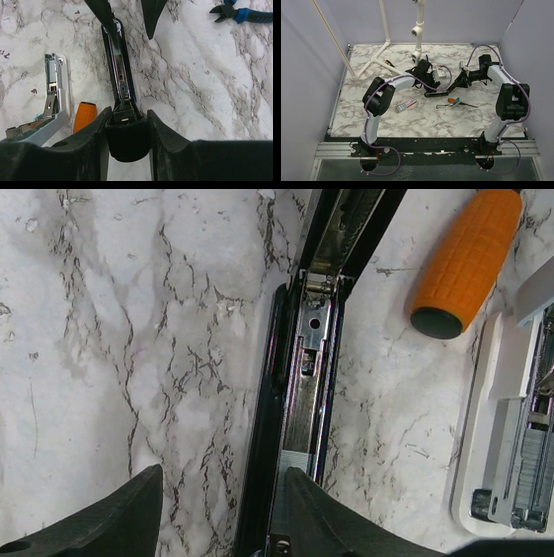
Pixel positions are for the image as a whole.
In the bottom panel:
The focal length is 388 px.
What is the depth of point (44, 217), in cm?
17.5
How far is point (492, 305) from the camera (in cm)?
18.1
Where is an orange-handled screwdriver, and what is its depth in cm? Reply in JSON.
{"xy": [465, 251], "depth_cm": 15.6}
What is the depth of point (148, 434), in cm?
18.0
